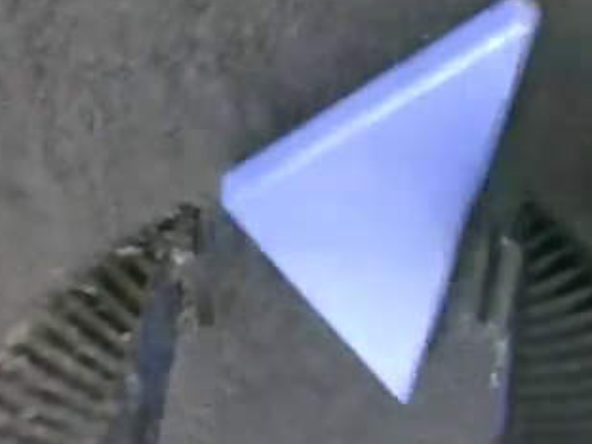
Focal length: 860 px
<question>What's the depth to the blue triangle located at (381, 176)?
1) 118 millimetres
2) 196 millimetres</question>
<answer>1</answer>
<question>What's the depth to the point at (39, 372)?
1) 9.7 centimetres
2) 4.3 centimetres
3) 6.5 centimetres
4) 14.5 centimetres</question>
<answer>1</answer>
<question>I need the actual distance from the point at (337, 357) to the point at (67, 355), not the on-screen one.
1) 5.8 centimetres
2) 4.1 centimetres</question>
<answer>1</answer>
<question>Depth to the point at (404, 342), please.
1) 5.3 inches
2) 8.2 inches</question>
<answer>1</answer>
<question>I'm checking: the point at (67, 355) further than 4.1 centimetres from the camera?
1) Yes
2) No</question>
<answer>1</answer>
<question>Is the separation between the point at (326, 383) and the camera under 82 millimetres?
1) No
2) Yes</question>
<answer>1</answer>
